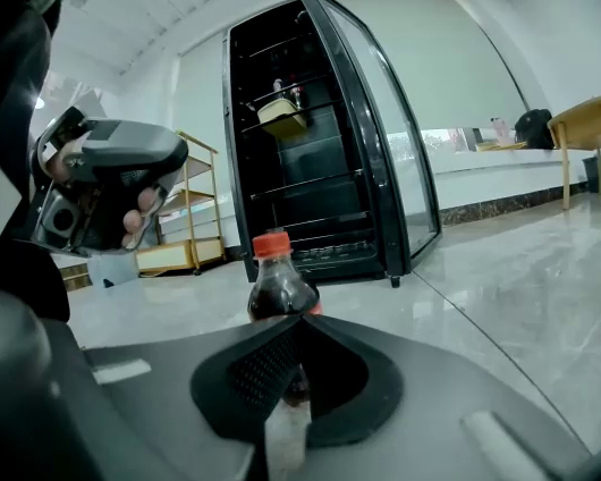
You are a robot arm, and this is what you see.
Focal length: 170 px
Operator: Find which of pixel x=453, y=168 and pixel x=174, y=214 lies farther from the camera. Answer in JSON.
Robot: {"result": "pixel x=174, y=214"}
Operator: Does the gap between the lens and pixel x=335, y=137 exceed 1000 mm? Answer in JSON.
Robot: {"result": false}
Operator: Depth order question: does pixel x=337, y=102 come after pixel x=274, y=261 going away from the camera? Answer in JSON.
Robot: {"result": true}
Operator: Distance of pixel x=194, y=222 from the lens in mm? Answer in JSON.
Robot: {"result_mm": 1123}
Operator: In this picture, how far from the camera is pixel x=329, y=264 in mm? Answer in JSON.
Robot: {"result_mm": 392}
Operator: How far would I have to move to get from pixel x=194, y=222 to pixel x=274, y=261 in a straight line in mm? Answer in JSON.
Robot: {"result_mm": 1257}
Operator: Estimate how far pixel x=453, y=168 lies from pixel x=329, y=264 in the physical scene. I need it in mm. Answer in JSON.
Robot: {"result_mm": 938}
